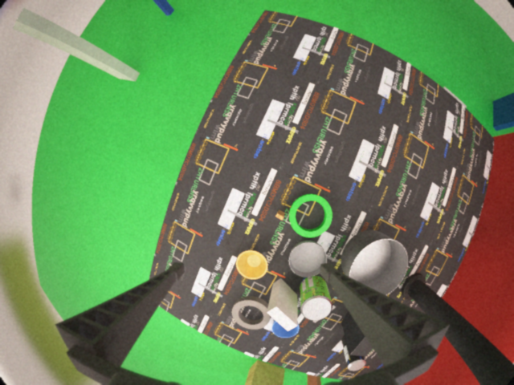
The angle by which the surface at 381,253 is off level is 0 degrees.
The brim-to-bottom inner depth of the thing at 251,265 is 1.2 in.
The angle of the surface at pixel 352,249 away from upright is 1 degree.
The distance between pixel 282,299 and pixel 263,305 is 4.4 in.
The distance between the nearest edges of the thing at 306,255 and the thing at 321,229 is 0.5 in.
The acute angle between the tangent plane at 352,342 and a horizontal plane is 90 degrees.
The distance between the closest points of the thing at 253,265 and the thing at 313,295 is 4.1 in.
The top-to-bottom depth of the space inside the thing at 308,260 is 0.9 in.
